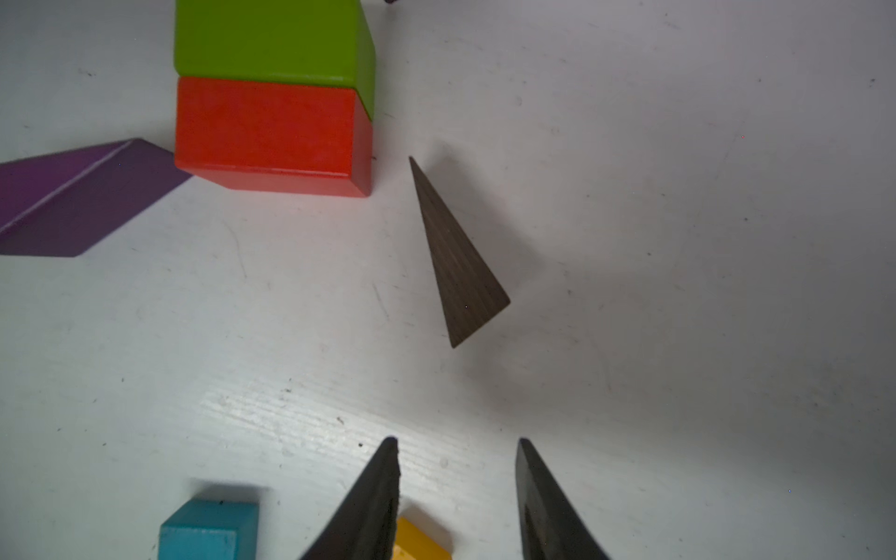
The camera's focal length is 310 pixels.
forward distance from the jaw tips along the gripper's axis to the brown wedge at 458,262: 4.7 centimetres
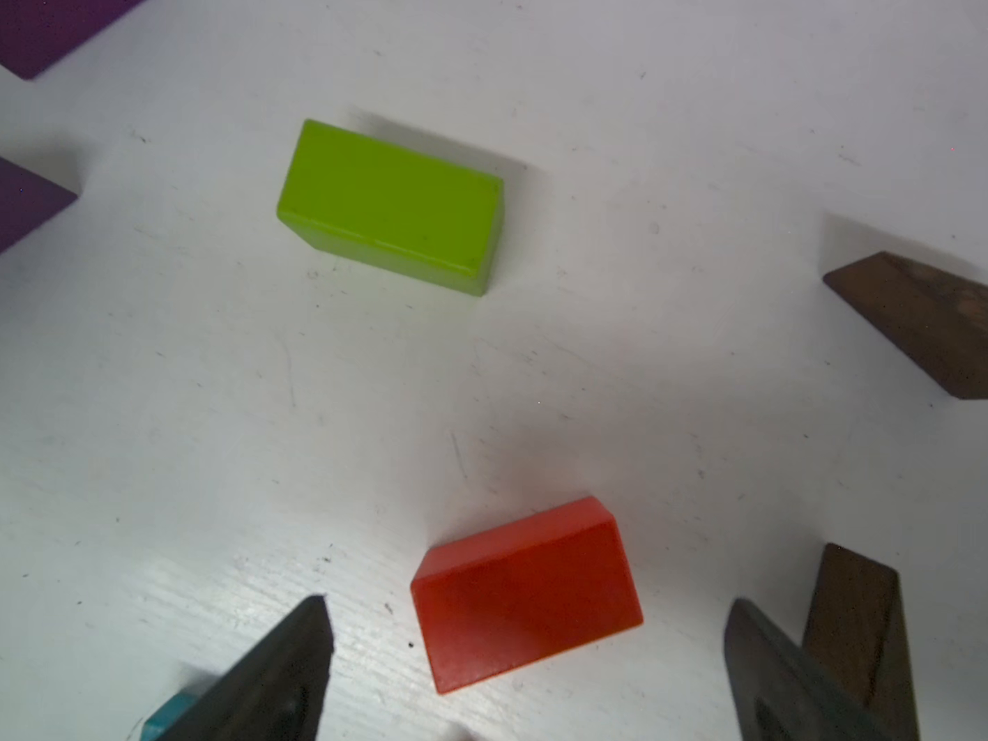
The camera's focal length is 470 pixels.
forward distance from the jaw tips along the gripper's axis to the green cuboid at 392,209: 7.7 centimetres
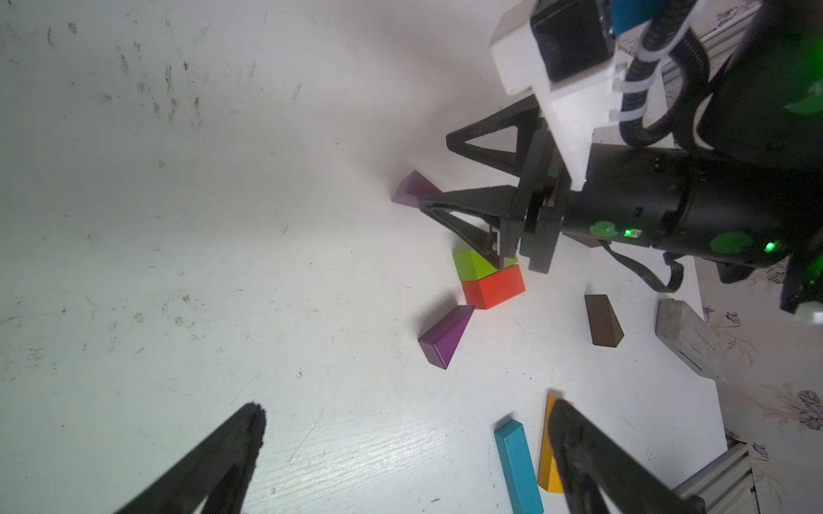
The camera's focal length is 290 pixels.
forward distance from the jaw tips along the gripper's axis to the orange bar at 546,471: 11.9 centimetres
